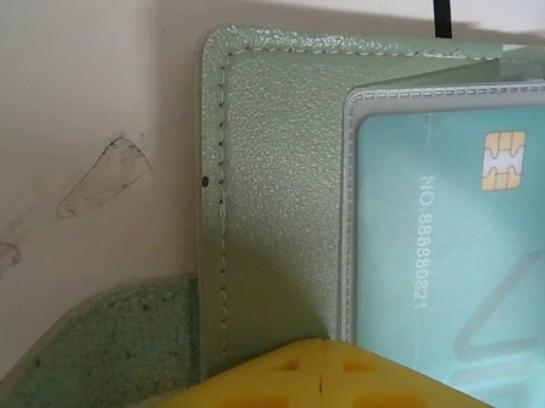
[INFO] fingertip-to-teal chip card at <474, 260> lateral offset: 2.9 centimetres to the right
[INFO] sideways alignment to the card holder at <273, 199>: 0.8 centimetres to the left
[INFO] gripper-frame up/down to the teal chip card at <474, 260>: 1.9 centimetres up
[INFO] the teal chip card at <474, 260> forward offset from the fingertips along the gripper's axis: 0.7 centimetres
